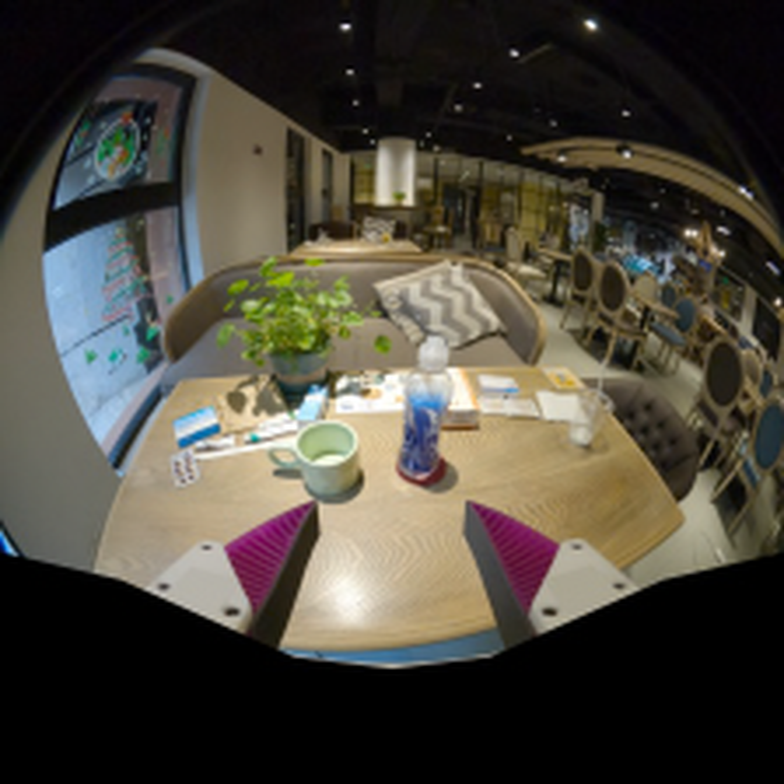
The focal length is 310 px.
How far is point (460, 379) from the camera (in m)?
0.67
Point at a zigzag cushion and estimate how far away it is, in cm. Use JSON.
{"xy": [449, 306], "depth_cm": 139.1}
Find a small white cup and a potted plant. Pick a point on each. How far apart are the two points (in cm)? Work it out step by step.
Small white cup: at (323, 453), depth ≈ 52.6 cm
Potted plant: at (295, 323), depth ≈ 57.1 cm
Difference in the image plane ≈ 25.2 cm
Depth difference = 57.1 - 52.6 = 4.5 cm
Total distance = sqrt(difference in the image plane^2 + depth difference^2) = sqrt(25.2^2 + 4.5^2) = 25.6 cm
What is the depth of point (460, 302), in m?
1.40
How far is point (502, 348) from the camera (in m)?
1.39
